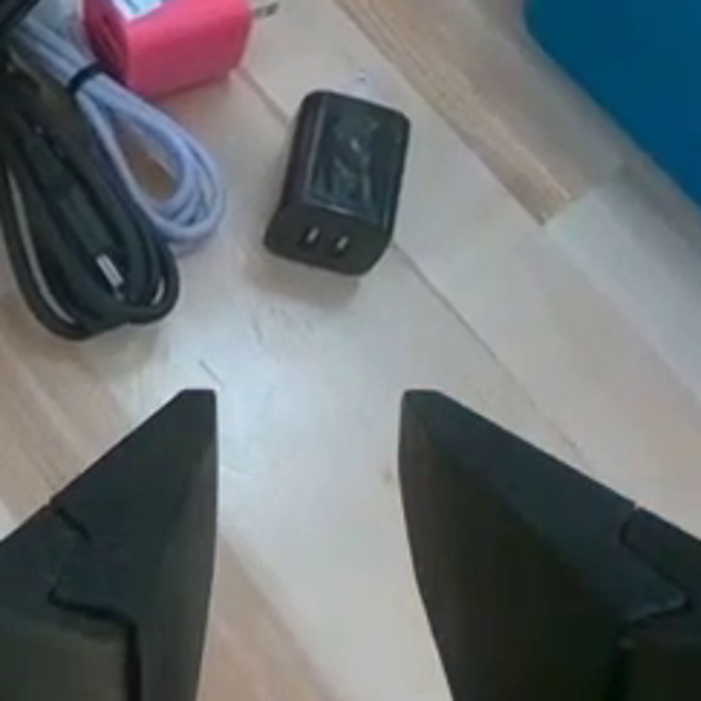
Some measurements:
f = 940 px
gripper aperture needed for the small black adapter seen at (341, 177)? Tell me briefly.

30 millimeters wide.

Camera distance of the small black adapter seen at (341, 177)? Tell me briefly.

The small black adapter seen at (341, 177) sits about 248 millimeters away.

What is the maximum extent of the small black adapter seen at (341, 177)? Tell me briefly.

It comes to about 48 millimeters.

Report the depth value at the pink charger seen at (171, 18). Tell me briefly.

Roughly 260 millimeters.

